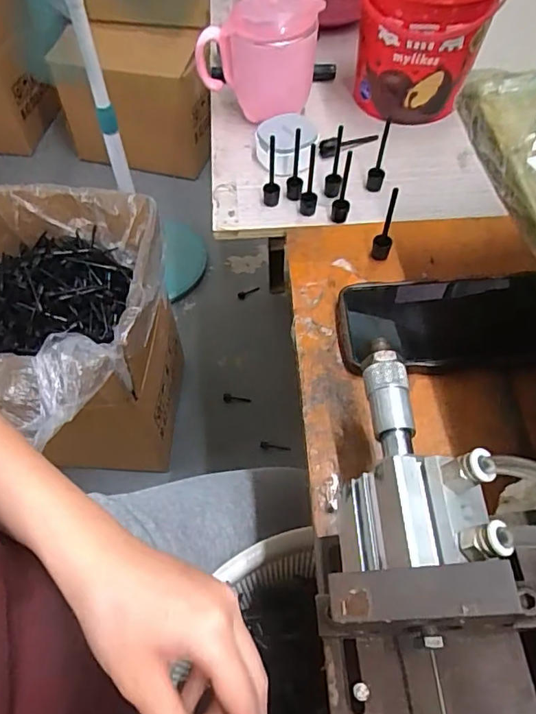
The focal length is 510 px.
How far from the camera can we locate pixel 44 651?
0.264m

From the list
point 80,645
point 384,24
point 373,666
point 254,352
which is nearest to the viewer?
point 373,666

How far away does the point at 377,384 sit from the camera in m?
0.289

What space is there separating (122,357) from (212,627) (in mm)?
557

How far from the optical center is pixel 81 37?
0.987 meters

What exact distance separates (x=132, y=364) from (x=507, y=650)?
628 millimetres

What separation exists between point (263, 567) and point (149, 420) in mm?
518

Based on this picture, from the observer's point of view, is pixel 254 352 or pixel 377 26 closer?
pixel 377 26

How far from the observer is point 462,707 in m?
0.228

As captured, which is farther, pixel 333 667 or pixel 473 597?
pixel 333 667

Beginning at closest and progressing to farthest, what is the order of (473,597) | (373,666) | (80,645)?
(473,597)
(373,666)
(80,645)

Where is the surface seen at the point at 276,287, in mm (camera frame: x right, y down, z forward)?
(17, -173, 1365)

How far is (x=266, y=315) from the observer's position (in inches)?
52.95

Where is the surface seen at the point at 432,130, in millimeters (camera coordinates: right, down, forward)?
(163, -224, 550)

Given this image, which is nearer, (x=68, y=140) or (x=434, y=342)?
(x=434, y=342)

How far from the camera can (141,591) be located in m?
0.237

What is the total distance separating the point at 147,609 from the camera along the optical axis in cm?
23.2

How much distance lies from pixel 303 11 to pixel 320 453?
1.279ft

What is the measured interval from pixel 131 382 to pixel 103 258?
285 millimetres

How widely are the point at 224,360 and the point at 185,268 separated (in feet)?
0.977

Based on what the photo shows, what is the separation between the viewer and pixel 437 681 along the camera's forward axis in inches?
9.26

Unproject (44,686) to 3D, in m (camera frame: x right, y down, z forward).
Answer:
(-0.120, 0.177, 0.254)

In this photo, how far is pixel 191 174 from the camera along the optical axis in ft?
5.330
